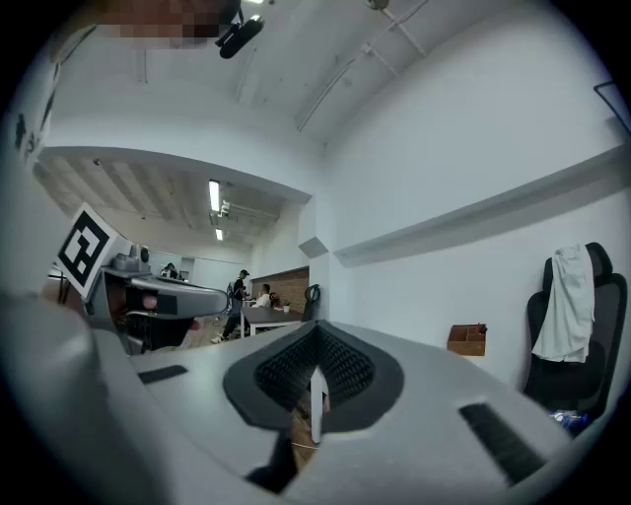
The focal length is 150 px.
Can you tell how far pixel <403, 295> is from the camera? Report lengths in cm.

94.1 cm

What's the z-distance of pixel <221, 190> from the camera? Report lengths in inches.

112.0 in

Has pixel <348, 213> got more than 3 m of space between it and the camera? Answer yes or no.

No

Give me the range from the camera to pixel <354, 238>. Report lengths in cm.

122.8 cm

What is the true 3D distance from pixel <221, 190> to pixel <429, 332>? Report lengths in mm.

3964 mm

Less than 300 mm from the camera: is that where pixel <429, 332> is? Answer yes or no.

No

